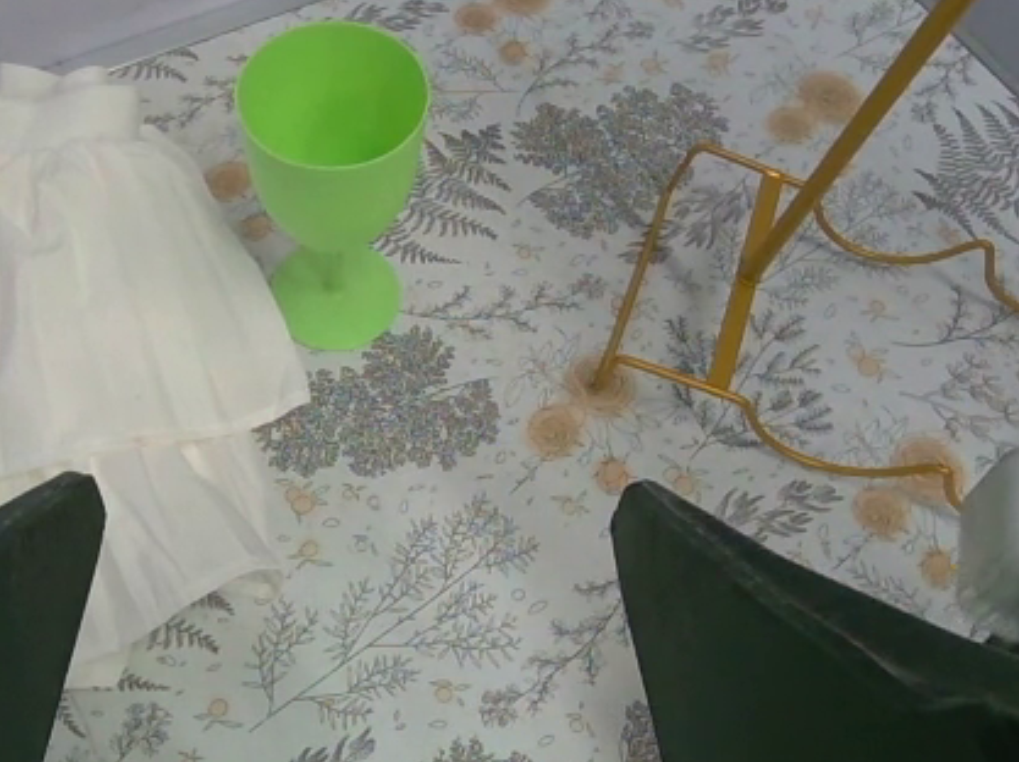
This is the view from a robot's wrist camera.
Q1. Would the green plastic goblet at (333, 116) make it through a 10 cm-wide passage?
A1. yes

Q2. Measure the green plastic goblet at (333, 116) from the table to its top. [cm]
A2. roughly 16.5 cm

